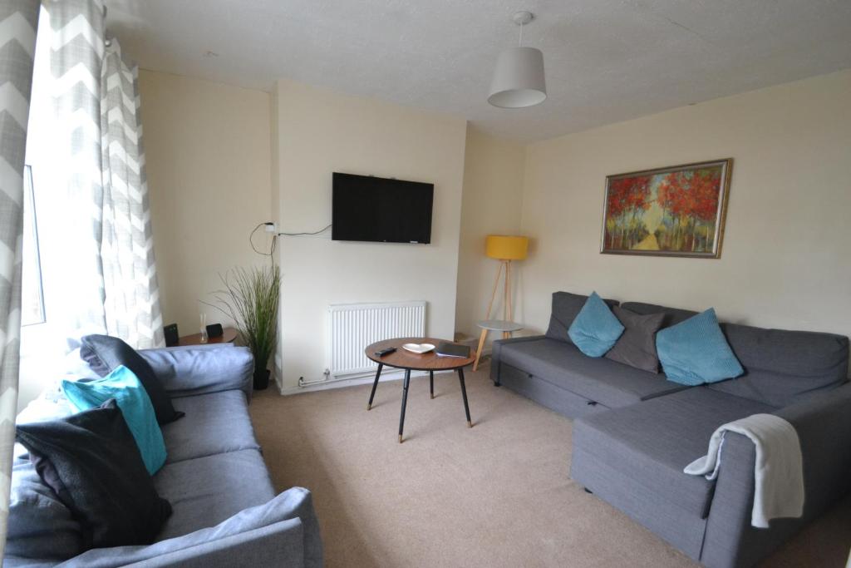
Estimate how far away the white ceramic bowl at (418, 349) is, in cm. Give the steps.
Endpoints: (401, 347), (435, 347)
Real size ≈ 26.4 cm
Size in the image = 435 - 401 = 34 px
Focal length ≈ 370 px
Distance from the camera = focal length * real size / size in the image = 370 * 26.4 / 34 = 287.3 cm
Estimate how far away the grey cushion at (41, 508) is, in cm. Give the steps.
Endpoints: (27, 455), (27, 563)
Real size ≈ 27.0 cm
Size in the image = 563 - 455 = 108 px
Distance from the camera = focal length * real size / size in the image = 370 * 27.0 / 108 = 92.5 cm
